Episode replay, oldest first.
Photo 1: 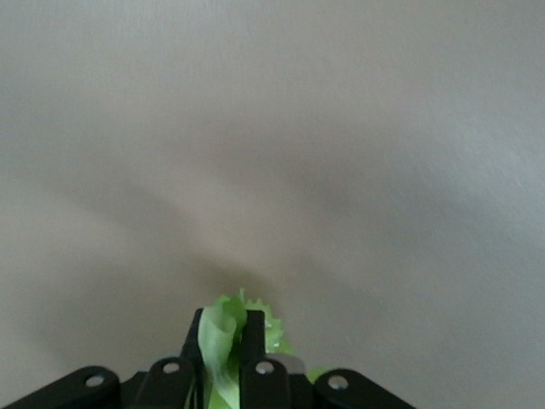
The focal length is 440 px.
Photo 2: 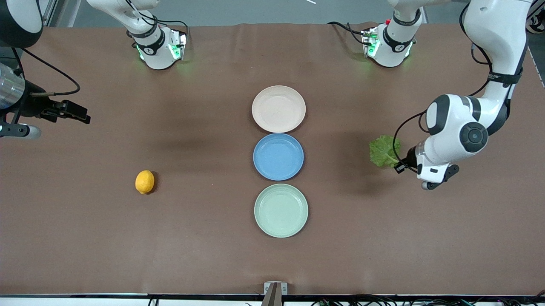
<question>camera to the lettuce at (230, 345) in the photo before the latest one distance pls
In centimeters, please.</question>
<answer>13.8 centimetres</answer>
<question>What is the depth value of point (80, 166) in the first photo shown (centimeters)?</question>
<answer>22.5 centimetres</answer>
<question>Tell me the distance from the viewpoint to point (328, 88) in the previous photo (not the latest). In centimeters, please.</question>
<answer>21.7 centimetres</answer>
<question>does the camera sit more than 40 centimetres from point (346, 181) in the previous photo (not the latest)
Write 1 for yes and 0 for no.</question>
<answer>0</answer>
